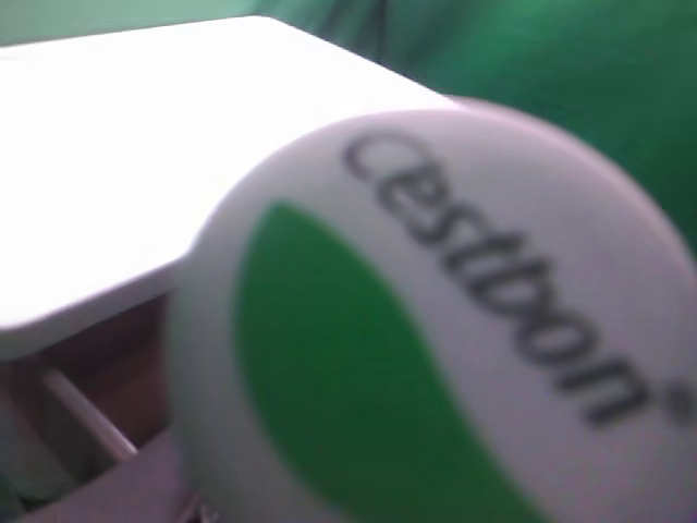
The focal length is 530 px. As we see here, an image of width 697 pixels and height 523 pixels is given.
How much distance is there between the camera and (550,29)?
548mm

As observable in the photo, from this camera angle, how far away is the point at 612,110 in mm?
544

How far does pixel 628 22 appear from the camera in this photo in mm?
510

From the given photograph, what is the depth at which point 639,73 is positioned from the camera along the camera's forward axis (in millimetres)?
519

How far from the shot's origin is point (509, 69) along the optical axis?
1.928 feet

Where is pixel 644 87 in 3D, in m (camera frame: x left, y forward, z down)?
(-0.282, 0.521, -0.154)

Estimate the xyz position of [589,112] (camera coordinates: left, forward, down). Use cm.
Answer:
(-24.7, 55.8, -13.9)

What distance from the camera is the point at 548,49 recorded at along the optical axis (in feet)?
1.826

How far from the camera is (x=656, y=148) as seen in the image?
53.1 centimetres

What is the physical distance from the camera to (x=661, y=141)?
526 millimetres

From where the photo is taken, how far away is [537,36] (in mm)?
557
